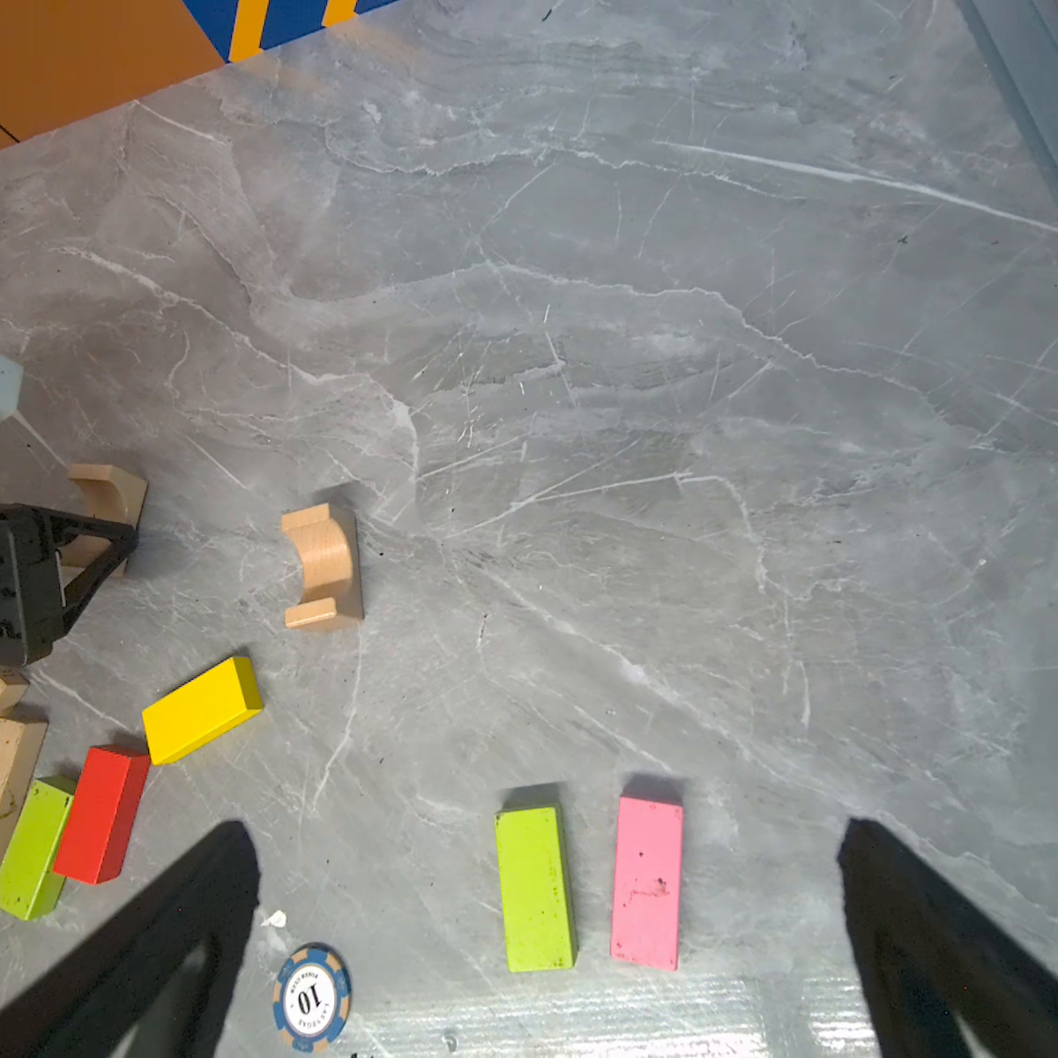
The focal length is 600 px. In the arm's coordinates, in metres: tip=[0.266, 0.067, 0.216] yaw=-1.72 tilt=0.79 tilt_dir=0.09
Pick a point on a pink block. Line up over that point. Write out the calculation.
Pink block: pixel (650, 824)
Where the gripper would land: (636, 753)
Gap right in the picture ~ 0.006 m
Gap up in the picture ~ -0.027 m
Picture right, in the arm's axes = (cos(yaw), sin(yaw)) = (cos(-1.72), sin(-1.72)) = (-0.149, -0.989)
Picture up, in the arm's axes = (-sin(yaw), cos(yaw)) = (0.989, -0.149)
Move = gap right * picture right + gap up * picture up = 0.006 * (-0.149, -0.989) + (-0.027) * (0.989, -0.149) = (-0.028, -0.002) m
Goal = tip + move = (0.266, 0.067) + (-0.028, -0.002) = (0.238, 0.065) m
Distance to move = sqrt((-0.028)**2 + (-0.002)**2) = 0.028 m
Lined up before moving (within 0.02 m)? 0.028 >= 0.02, so no
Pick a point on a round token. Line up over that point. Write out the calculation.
Round token: pixel (315, 994)
Where the gripper would land: (636, 753)
Gap right in the picture ~ -0.156 m
Gap up in the picture ~ -0.103 m
Picture right, in the arm's axes = (cos(yaw), sin(yaw)) = (cos(-1.72), sin(-1.72)) = (-0.149, -0.989)
Picture up, in the arm's axes = (-sin(yaw), cos(yaw)) = (0.989, -0.149)
Move = gap right * picture right + gap up * picture up = -0.156 * (-0.149, -0.989) + (-0.103) * (0.989, -0.149) = (-0.079, 0.170) m
Goal = tip + move = (0.266, 0.067) + (-0.079, 0.170) = (0.187, 0.237) m
Distance to move = sqrt((-0.079)**2 + 0.170**2) = 0.187 m
Lined up before moving (within 0.02 m)? 0.187 >= 0.02, so no
